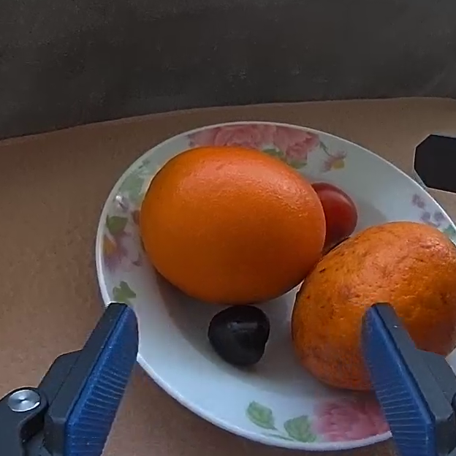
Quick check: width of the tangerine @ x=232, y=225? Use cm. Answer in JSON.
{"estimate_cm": 7.3}

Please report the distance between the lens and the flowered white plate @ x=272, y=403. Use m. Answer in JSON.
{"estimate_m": 0.149}

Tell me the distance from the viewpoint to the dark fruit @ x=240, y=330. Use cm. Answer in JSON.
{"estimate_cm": 16.7}

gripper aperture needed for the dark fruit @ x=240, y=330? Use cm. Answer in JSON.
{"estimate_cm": 2.3}

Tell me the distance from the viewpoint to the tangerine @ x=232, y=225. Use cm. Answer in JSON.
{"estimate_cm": 15.9}

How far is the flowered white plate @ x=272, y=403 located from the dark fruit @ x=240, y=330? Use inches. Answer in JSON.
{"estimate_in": 1.2}

